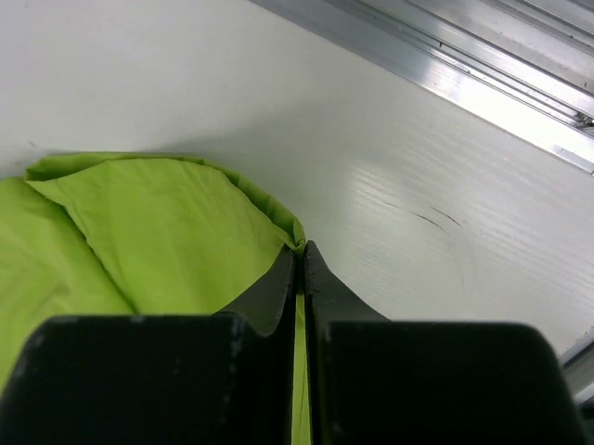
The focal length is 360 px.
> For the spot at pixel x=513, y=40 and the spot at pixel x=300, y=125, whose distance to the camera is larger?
The spot at pixel x=300, y=125 is deeper.
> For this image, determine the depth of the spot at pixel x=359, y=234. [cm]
Roughly 27.4 cm.
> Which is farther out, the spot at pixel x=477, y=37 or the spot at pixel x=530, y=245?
The spot at pixel x=530, y=245 is more distant.
